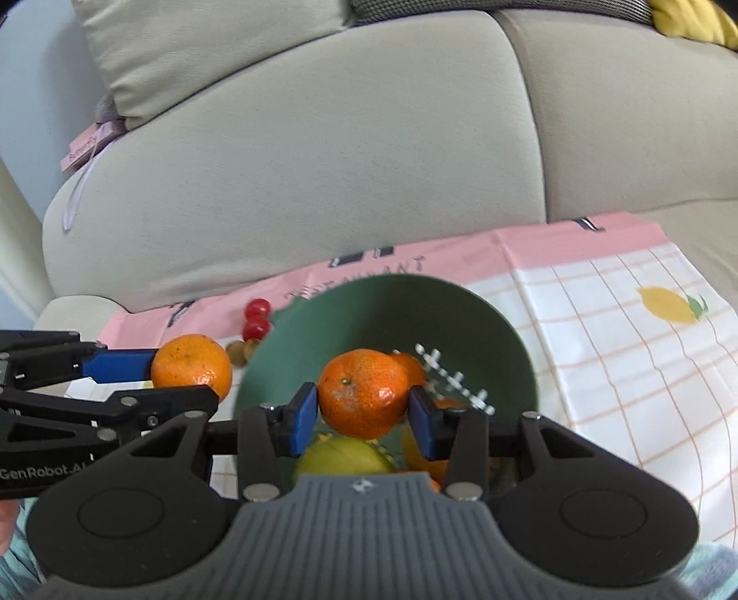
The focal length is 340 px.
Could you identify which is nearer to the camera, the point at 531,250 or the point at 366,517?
the point at 366,517

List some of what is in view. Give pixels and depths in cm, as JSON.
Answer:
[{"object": "bowl", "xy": [392, 309], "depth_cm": 27.1}, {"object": "yellow-green fruit", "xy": [341, 457], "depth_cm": 20.2}]

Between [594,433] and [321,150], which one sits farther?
[321,150]

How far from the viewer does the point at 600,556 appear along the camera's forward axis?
1.39 inches

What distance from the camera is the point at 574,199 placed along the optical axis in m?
0.390

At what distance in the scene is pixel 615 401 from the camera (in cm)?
20.7

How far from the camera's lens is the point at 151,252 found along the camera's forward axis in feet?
1.571

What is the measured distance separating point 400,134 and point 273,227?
20.5 centimetres

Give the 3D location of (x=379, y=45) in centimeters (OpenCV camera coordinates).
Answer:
(1.9, -33.1, 34.0)

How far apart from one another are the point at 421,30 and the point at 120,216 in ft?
1.742

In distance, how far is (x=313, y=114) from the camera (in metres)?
0.375

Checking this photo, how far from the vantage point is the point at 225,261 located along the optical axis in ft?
1.556

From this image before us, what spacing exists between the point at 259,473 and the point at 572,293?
1.053 ft

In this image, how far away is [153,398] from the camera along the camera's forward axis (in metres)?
0.120

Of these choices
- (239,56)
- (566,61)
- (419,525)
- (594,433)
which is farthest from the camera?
(239,56)

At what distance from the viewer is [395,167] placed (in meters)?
0.395

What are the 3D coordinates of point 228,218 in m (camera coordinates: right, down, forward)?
(-0.188, -0.127, 0.442)

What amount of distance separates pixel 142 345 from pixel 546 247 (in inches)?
21.71
